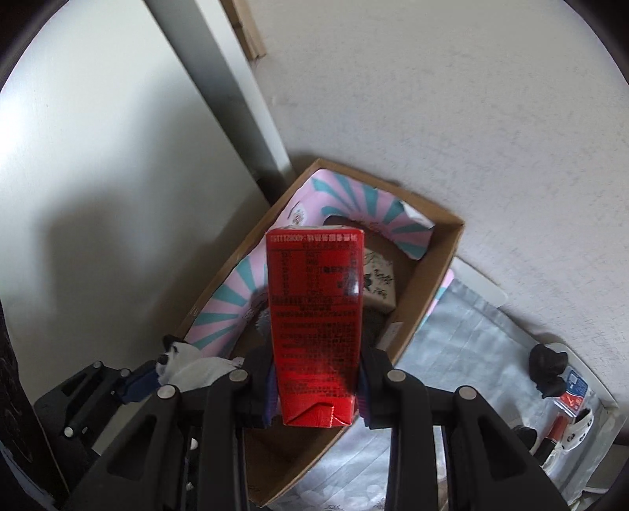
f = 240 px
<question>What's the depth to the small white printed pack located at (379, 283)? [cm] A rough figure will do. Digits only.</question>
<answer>25</answer>
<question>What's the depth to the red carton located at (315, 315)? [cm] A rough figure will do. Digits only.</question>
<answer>8</answer>
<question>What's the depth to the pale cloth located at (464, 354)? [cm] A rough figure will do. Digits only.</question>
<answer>23</answer>
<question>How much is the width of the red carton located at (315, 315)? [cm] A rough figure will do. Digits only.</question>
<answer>3</answer>
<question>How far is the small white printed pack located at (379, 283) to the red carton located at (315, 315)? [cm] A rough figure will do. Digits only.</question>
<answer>18</answer>
